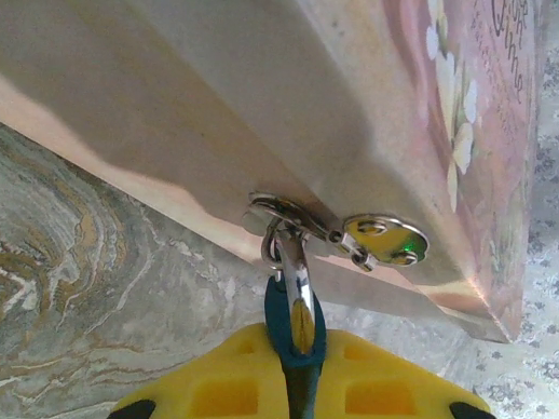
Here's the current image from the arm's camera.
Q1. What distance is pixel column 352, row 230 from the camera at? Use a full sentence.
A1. Pixel column 352, row 230 has a depth from the camera of 3.2 inches.

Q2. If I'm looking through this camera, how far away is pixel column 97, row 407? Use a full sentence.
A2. The camera sees pixel column 97, row 407 at a depth of 5.3 inches.

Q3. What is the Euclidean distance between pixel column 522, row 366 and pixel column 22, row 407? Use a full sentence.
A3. Pixel column 522, row 366 and pixel column 22, row 407 sit about 23.8 inches from each other.

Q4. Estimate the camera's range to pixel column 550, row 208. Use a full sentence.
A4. Seen from the camera, pixel column 550, row 208 lies at a depth of 20.8 inches.

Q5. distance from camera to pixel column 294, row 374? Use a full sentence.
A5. The camera depth at pixel column 294, row 374 is 3.0 inches.

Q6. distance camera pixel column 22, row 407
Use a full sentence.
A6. Pixel column 22, row 407 sits 4.6 inches from the camera.

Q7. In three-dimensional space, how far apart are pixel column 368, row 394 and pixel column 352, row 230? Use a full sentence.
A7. Between pixel column 368, row 394 and pixel column 352, row 230, the distance is 1.1 inches.

